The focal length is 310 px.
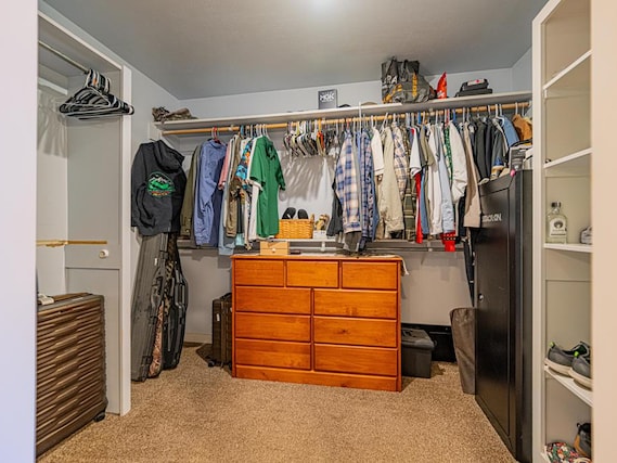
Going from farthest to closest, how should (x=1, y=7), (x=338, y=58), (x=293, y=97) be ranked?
(x=293, y=97), (x=338, y=58), (x=1, y=7)

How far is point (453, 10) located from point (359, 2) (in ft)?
1.93

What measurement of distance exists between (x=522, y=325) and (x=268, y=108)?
2653 millimetres

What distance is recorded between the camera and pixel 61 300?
1.68 metres

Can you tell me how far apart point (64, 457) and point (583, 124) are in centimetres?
282

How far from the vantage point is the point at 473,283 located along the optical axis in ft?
7.80

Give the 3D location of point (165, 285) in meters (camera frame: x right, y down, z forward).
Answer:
(-1.14, 0.43, 2.49)

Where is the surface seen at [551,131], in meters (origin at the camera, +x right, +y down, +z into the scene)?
(1.04, -0.43, 1.35)

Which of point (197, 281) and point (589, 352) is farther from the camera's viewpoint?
point (197, 281)

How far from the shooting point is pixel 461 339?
2.22 m

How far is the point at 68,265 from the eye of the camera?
1925mm

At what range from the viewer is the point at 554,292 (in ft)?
4.43

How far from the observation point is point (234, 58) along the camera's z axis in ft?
8.03

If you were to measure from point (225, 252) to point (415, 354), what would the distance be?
1.70 m

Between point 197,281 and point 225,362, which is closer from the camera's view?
point 225,362

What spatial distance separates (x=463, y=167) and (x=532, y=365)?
1311 millimetres

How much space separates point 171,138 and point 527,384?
3.27 meters

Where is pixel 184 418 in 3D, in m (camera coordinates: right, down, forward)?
(-0.73, 1.10, 1.85)

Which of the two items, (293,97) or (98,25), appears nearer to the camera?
(98,25)

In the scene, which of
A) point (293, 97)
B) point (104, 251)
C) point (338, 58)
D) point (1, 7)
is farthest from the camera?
point (293, 97)

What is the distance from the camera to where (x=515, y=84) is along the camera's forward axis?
2.54 m

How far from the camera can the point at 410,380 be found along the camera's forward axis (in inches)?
91.2

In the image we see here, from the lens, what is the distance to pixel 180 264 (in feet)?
9.53
